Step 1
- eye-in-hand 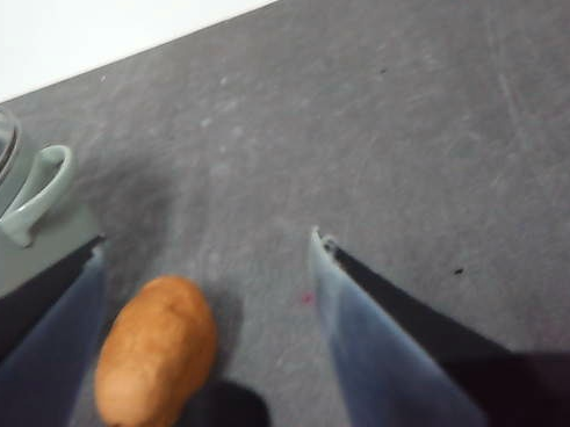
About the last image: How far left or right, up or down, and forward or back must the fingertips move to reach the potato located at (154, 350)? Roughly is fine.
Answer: 0.03 metres left / 0.13 metres down / 0.11 metres forward
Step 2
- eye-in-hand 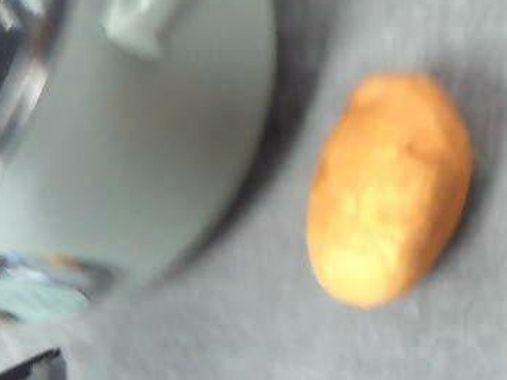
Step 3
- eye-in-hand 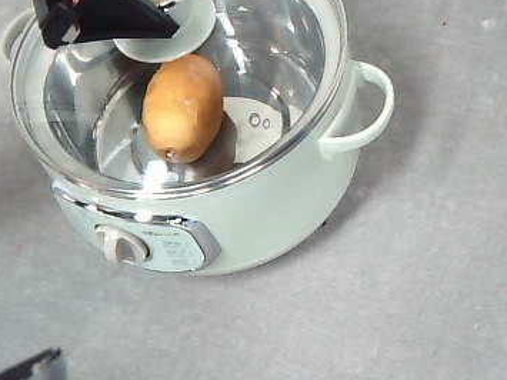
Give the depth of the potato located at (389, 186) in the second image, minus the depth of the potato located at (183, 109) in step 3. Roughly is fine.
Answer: -0.23 metres
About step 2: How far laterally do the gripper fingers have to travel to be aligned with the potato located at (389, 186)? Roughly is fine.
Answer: 0.03 metres right
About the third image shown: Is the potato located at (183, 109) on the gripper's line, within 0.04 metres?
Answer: no
